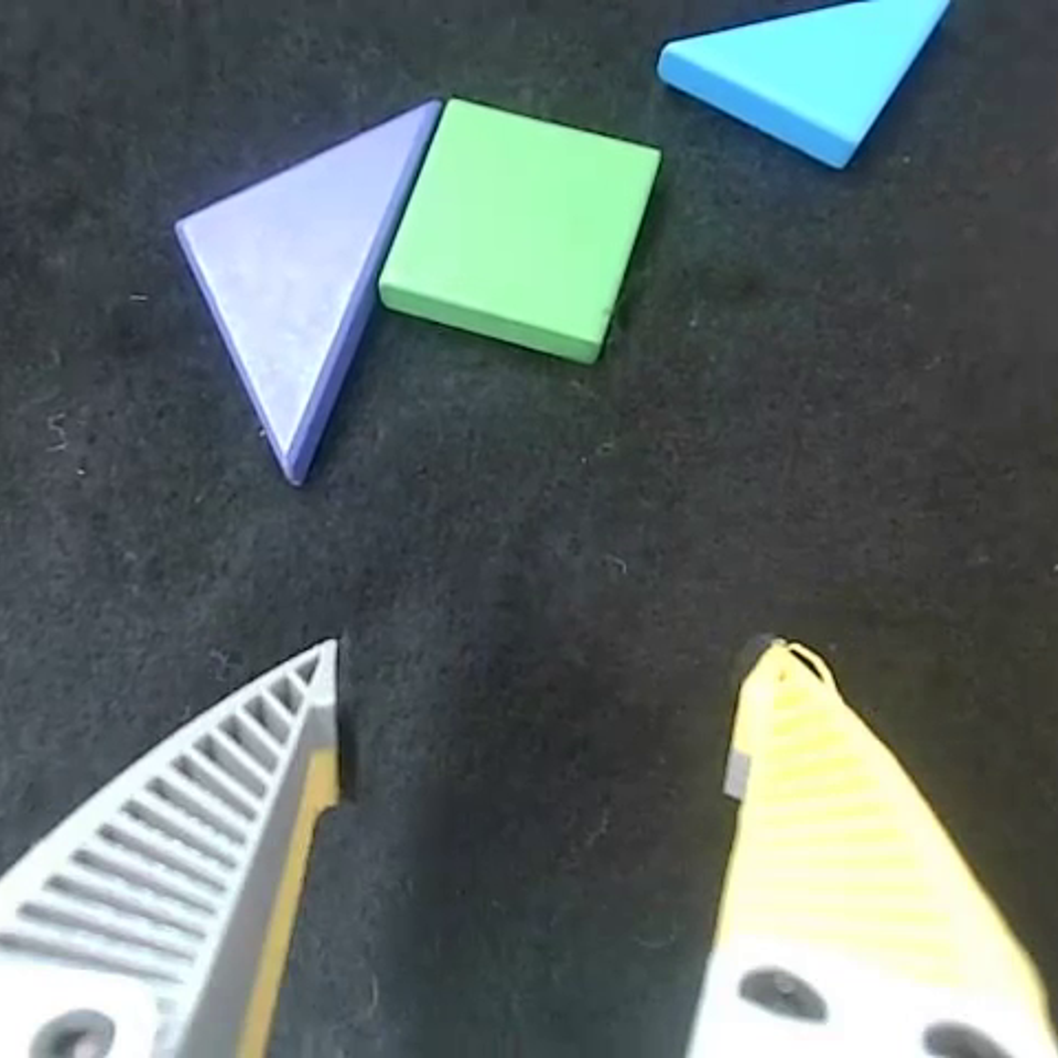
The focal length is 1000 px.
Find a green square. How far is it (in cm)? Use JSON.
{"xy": [521, 228], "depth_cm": 16.1}
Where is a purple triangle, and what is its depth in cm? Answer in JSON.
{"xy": [292, 278], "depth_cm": 16.5}
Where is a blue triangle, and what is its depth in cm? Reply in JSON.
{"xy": [807, 71], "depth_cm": 16.4}
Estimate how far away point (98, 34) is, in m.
0.180
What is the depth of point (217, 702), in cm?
16.0
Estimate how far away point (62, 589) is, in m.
0.165
